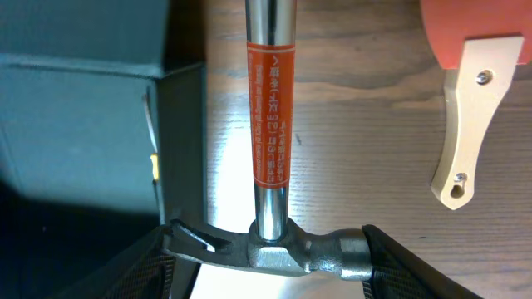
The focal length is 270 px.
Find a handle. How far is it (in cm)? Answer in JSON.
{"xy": [477, 83], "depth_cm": 17.7}
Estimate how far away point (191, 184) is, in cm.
20.4
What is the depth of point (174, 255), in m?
0.091
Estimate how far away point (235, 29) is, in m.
0.190
